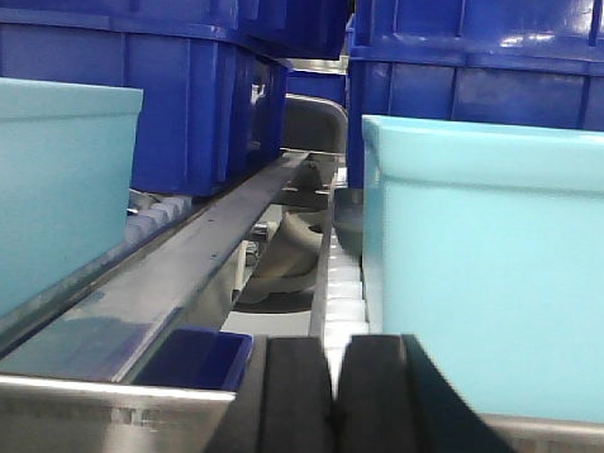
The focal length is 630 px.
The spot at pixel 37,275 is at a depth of 34.3 cm.
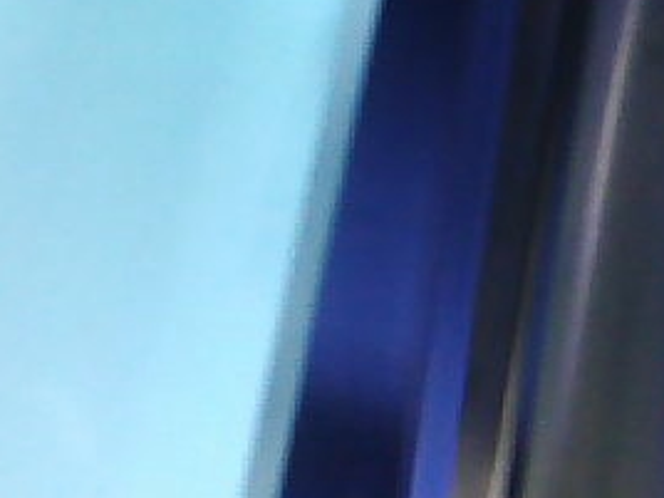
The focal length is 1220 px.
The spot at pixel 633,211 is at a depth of 23.5 cm.
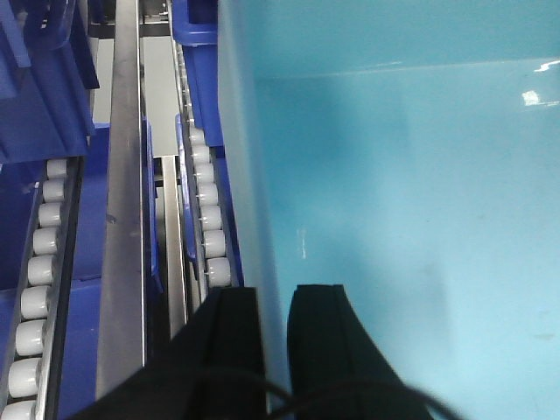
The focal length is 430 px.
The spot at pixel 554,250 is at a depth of 20.5 cm.
